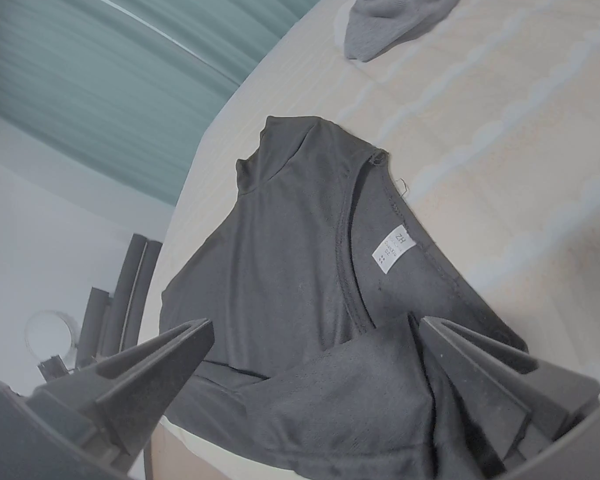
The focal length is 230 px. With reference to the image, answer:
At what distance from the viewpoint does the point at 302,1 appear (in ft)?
2.85

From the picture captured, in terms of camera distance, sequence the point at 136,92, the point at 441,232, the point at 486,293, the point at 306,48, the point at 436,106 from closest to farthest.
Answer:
1. the point at 486,293
2. the point at 441,232
3. the point at 436,106
4. the point at 306,48
5. the point at 136,92

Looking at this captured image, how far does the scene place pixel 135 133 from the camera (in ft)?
5.15

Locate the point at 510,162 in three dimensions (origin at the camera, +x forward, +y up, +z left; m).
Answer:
(0.102, 0.044, -0.131)

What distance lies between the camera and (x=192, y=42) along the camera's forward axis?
3.369 feet

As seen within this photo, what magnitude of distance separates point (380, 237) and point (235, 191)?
325 mm

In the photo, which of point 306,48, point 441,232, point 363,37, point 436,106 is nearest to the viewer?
point 441,232

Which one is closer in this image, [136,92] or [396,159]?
[396,159]

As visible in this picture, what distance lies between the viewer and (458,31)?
0.14 meters

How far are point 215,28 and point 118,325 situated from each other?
2.42 m

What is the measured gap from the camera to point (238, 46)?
1.08 metres

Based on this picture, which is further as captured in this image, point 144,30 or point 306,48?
point 144,30

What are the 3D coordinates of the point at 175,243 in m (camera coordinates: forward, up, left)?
(0.689, -0.017, 0.403)

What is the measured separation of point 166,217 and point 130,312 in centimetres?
108.4

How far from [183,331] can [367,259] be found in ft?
0.42

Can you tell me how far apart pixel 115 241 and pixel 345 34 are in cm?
257.5

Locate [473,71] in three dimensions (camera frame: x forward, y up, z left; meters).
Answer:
(0.128, 0.139, -0.148)

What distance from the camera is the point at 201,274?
15.65 inches

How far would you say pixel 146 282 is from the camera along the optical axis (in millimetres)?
1960

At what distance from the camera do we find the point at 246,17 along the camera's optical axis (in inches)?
36.78

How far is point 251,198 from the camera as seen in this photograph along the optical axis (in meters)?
0.34

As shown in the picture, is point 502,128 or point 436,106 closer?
point 502,128

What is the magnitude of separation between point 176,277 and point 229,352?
1.089ft
